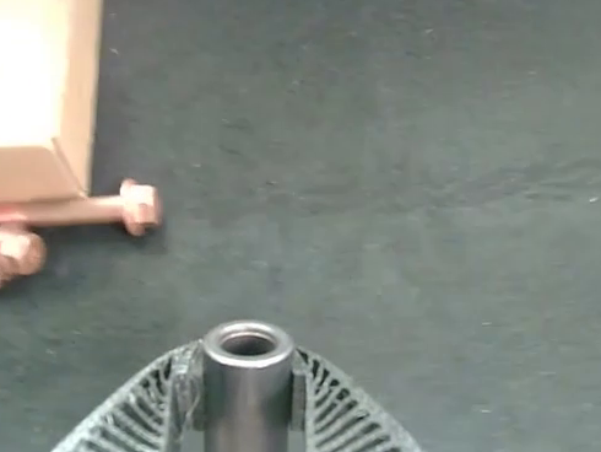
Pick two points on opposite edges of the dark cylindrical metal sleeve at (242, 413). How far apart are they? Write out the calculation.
Real size ~ 1.8 cm
Edge pixels: (205, 413), (290, 413)
Size in pixels = 290 - 205 = 85 px
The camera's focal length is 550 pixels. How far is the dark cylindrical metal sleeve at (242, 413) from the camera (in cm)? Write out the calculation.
Depth = focal length * real size / size in pixels = 550 * 1.8 / 85 = 11.6 cm
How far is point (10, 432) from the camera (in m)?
0.191
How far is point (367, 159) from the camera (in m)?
0.235
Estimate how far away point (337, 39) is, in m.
0.258
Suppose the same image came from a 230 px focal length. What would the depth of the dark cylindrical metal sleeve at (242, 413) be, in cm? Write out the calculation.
Depth = focal length * real size / size in pixels = 230 * 1.8 / 85 = 4.9 cm
